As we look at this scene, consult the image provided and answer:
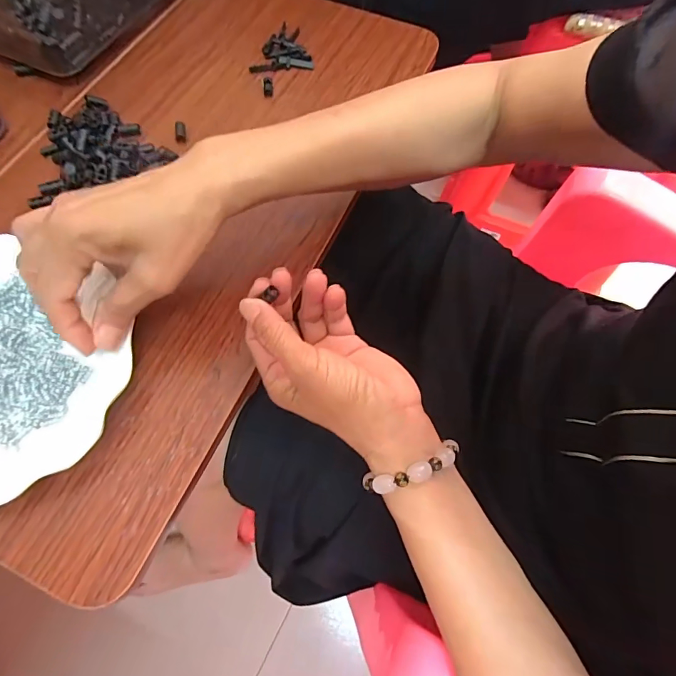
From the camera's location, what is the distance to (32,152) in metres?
0.366

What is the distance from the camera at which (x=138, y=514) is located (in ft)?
0.863

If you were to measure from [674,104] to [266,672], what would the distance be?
835mm

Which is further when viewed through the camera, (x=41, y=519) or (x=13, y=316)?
(x=13, y=316)

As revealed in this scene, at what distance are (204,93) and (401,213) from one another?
0.765 ft

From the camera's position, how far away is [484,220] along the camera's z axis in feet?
2.663

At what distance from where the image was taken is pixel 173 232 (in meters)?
0.239

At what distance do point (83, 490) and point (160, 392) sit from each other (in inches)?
2.92

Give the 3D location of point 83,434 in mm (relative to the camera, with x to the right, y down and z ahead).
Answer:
(-156, 59, 258)

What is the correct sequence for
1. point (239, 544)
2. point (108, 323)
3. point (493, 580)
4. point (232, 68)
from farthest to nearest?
point (239, 544) → point (232, 68) → point (108, 323) → point (493, 580)

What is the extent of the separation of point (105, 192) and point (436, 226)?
35.6 centimetres

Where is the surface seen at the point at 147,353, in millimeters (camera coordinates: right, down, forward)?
(-136, 11, 302)

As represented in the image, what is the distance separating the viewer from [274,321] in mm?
252

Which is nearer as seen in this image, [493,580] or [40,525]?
[493,580]

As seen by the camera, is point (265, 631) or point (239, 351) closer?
point (239, 351)

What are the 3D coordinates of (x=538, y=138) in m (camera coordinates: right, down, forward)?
(0.134, -0.134, 0.283)

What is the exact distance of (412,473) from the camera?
0.763 feet

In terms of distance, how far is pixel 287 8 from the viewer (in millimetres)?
446

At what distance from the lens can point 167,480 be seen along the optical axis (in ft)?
0.895

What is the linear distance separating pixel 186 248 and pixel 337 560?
30.0cm

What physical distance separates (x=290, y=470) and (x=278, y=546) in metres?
0.087

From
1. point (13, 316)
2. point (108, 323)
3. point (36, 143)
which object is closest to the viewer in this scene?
point (108, 323)

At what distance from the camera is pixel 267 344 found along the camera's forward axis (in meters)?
0.250
